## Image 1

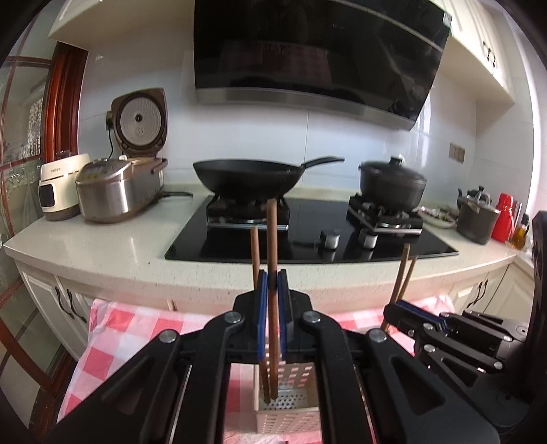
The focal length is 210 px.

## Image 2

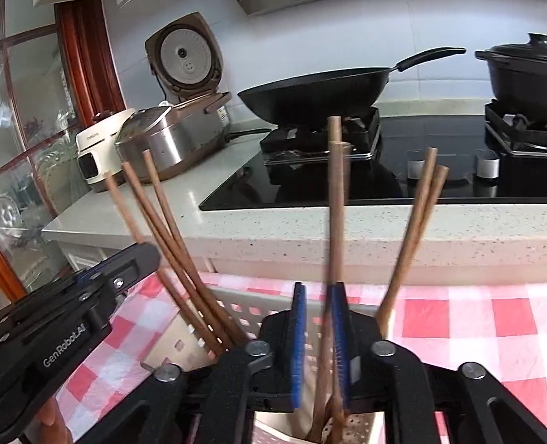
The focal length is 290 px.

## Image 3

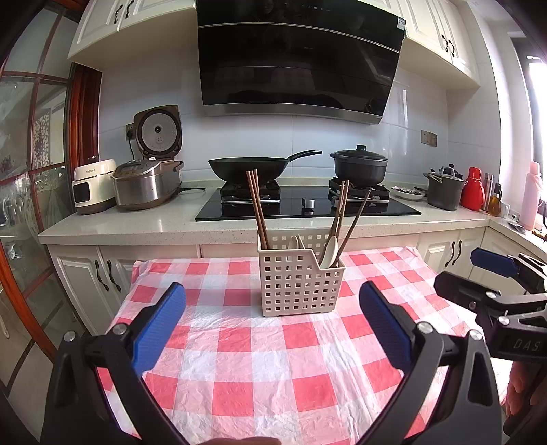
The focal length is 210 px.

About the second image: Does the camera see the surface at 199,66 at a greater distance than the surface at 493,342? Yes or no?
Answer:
yes
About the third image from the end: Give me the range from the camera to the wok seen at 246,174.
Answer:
17.4 inches
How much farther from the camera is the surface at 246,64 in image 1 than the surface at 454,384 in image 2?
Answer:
19.2 inches
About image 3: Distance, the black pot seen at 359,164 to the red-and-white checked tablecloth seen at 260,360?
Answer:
28.3 inches
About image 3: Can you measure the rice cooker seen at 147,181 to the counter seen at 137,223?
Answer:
7.2 inches
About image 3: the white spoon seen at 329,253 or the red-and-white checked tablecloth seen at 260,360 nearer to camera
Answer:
the red-and-white checked tablecloth
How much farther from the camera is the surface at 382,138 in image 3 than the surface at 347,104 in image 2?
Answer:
24.2 inches
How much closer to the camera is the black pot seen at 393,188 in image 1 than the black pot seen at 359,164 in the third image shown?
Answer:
7.9 inches
